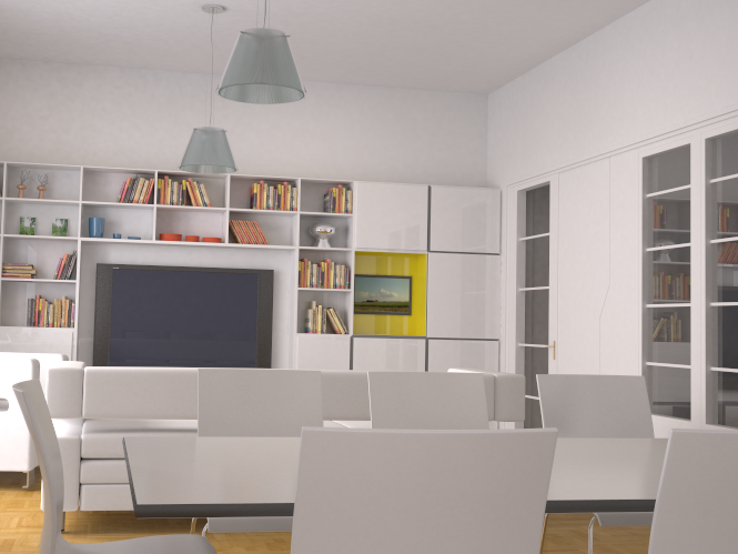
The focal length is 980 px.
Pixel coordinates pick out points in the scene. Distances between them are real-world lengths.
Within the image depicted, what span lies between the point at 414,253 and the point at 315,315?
1142 mm

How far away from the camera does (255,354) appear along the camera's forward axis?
30.4 ft

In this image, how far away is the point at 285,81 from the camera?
4.74 m

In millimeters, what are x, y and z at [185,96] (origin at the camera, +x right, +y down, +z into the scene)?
(-1763, -1743, 9349)

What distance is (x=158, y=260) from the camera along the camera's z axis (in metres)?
9.13

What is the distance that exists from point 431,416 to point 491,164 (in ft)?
21.3

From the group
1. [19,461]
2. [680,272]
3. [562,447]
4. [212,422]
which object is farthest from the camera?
[680,272]

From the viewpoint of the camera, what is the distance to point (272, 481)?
238 cm

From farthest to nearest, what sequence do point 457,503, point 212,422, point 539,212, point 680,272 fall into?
1. point 539,212
2. point 680,272
3. point 212,422
4. point 457,503

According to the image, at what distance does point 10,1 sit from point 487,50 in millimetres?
3961

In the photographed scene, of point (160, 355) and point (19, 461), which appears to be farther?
point (160, 355)

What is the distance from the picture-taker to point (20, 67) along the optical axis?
8947 millimetres

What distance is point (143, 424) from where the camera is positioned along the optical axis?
5399 mm

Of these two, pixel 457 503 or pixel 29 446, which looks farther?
pixel 29 446

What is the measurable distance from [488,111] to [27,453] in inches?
235

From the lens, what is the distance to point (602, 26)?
25.8ft

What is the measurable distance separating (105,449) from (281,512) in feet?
10.3

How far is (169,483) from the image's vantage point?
2292mm

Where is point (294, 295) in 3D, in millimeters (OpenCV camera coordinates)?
(-698, 176, 9191)

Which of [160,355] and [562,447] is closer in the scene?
[562,447]

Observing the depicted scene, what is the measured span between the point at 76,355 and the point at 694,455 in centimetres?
747

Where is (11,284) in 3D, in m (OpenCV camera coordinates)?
(-3.26, 0.07, 8.77)

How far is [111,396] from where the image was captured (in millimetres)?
5005
